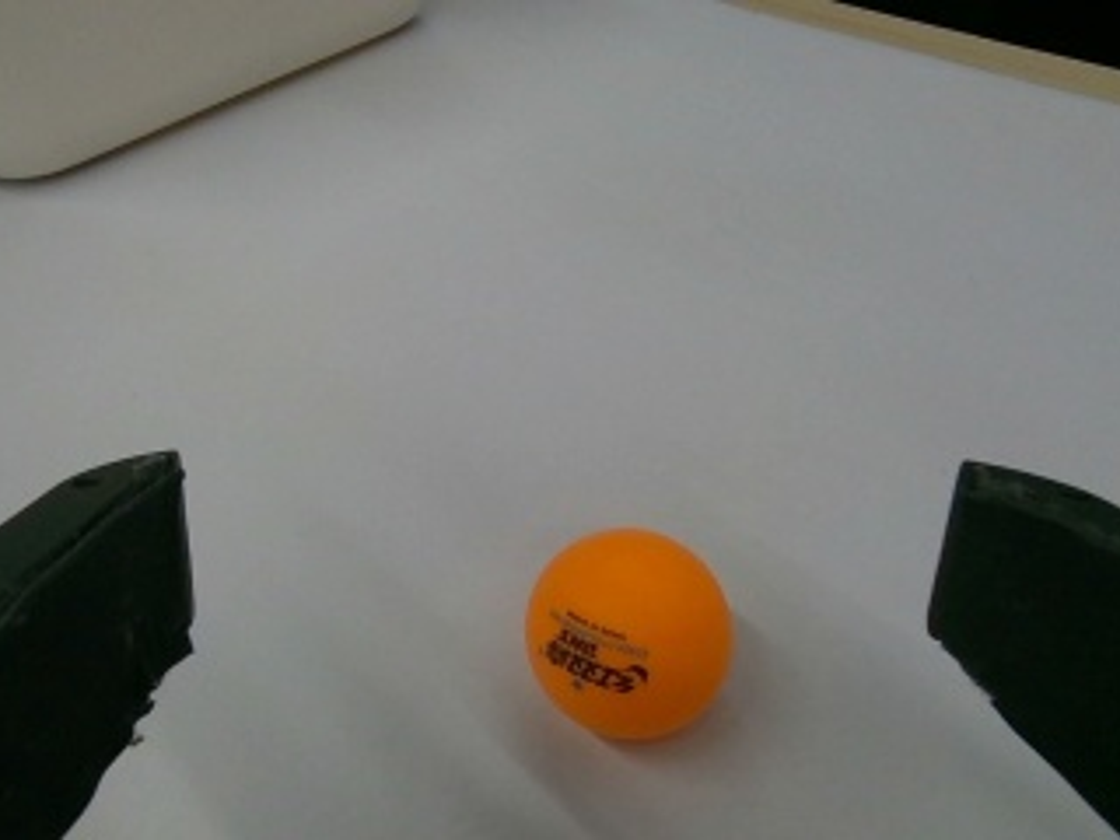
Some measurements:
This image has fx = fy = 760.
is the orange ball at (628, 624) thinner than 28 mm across No.
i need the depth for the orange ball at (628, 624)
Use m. 0.13 m.
